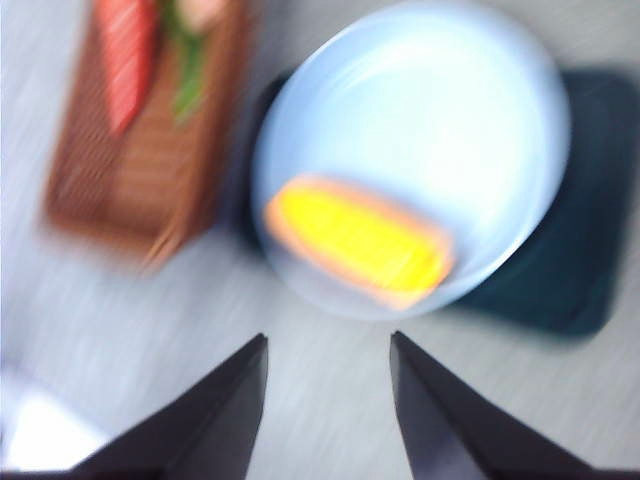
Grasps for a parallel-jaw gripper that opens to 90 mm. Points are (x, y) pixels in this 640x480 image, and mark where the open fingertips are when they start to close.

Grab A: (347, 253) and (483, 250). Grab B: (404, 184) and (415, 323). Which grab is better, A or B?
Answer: B

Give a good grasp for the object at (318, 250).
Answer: [[306, 271], [376, 184]]

